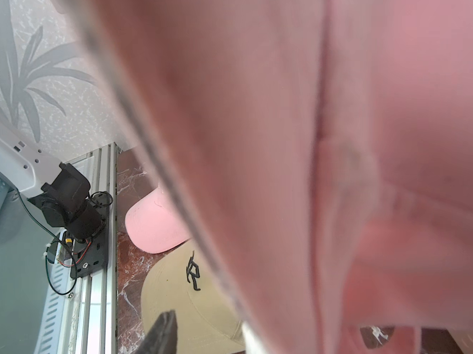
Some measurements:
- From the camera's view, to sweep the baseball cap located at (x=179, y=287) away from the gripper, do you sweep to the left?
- Yes
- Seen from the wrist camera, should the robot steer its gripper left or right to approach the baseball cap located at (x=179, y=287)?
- Left
